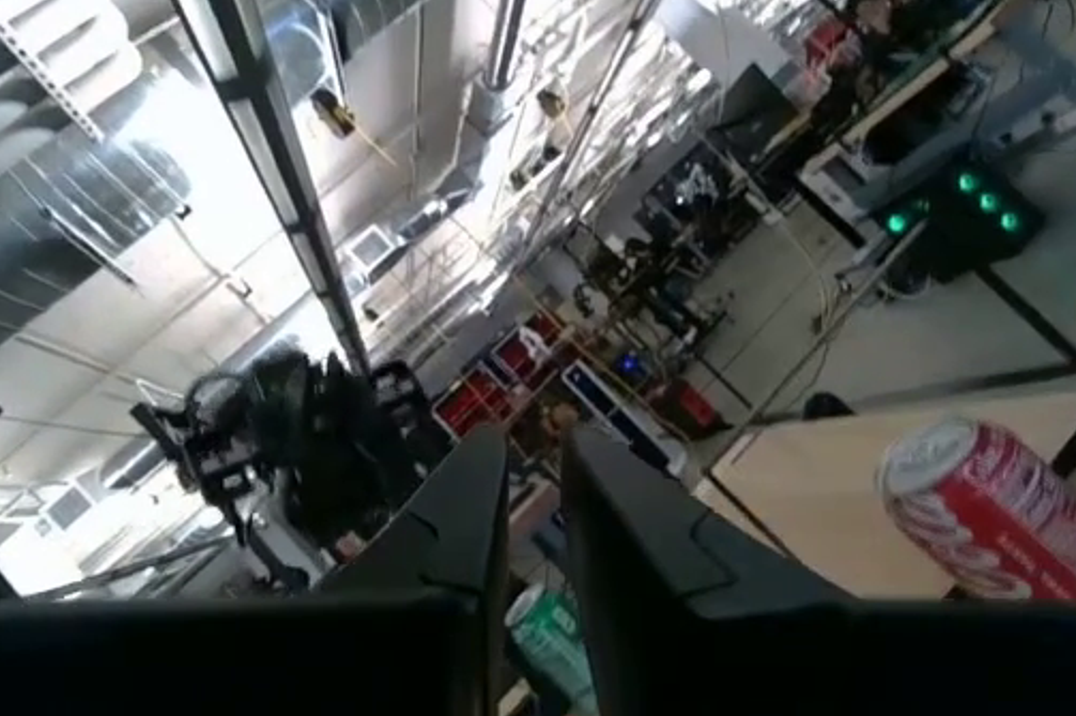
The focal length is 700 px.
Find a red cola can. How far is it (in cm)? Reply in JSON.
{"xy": [1027, 546], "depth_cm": 28.8}
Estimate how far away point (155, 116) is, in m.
2.542
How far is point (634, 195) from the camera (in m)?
4.601
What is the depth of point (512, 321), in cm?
459.8
